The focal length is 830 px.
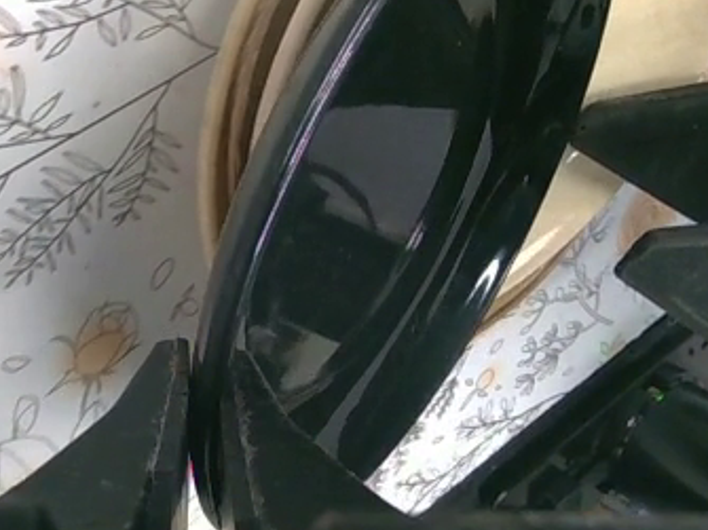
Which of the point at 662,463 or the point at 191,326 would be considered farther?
the point at 662,463

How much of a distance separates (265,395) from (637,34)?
6.49 inches

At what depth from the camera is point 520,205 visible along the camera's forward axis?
0.23 metres

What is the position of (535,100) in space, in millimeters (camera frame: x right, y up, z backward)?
(44, 41, -218)

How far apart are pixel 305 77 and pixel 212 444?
58 millimetres

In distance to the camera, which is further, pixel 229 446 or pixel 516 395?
pixel 516 395

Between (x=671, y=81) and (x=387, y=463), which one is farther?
(x=387, y=463)

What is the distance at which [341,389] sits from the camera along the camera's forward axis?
20.3 cm

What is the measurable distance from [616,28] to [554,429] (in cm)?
19.5

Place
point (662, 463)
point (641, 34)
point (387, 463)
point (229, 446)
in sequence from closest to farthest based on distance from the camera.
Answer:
point (229, 446) → point (641, 34) → point (387, 463) → point (662, 463)

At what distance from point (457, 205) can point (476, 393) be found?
0.384ft

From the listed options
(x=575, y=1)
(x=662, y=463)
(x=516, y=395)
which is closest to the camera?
(x=575, y=1)

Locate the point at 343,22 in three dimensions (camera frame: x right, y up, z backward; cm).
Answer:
(-0.2, 3.3, -11.5)

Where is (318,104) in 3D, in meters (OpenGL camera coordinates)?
(-0.005, 0.022, -0.115)

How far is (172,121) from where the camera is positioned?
177 mm

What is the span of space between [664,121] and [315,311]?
116 mm

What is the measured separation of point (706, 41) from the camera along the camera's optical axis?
0.786ft

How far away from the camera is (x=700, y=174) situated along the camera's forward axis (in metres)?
0.25

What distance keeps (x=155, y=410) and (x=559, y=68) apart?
14.8cm

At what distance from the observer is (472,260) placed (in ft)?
0.73

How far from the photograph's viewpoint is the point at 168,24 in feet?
0.55

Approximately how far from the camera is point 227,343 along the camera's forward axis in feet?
0.40

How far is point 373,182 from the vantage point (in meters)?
0.19
